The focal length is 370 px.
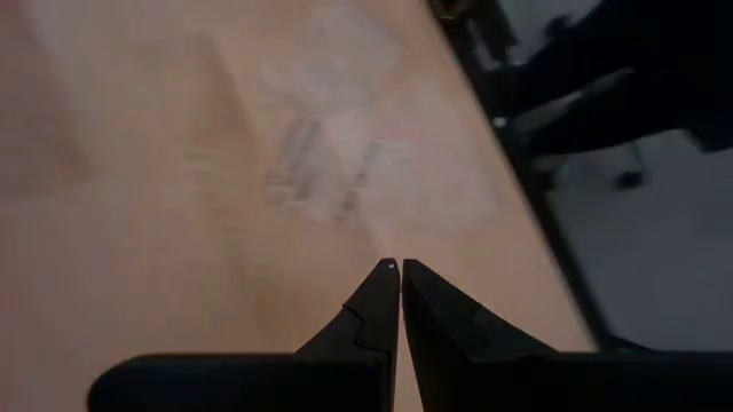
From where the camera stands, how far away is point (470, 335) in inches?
2.45

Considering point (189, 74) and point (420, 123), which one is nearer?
point (189, 74)

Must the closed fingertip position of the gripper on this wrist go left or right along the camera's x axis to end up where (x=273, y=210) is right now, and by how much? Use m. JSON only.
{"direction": "left", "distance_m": 0.067}

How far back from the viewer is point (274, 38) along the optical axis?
9.45 inches

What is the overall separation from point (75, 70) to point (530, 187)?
0.985ft

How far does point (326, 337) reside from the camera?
0.06 meters

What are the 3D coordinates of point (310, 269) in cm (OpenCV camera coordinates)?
(-3.5, 3.6, 22.1)

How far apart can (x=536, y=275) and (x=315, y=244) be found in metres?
0.16

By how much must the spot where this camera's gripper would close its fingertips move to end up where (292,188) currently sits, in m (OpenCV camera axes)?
(-0.057, -0.032, 0.117)

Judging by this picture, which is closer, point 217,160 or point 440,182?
point 217,160

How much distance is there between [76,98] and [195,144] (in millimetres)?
65

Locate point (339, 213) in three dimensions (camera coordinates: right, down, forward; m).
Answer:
(-0.018, 0.002, 0.232)

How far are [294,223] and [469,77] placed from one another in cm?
17.2

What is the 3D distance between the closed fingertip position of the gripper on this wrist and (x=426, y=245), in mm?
139

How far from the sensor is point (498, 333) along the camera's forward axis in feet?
0.21

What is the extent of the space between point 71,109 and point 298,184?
127 mm

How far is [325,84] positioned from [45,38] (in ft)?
0.51

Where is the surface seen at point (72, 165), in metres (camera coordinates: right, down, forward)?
(-0.156, -0.023, 0.193)

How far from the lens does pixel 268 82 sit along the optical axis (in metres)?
0.23

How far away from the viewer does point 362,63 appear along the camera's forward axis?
25.6 centimetres

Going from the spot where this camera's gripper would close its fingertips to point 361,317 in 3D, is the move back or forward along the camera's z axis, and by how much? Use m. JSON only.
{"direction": "back", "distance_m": 0.041}

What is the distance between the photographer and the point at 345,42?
0.26 metres

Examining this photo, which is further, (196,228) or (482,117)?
(482,117)

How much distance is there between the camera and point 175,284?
198 mm

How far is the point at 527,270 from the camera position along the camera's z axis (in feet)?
0.87
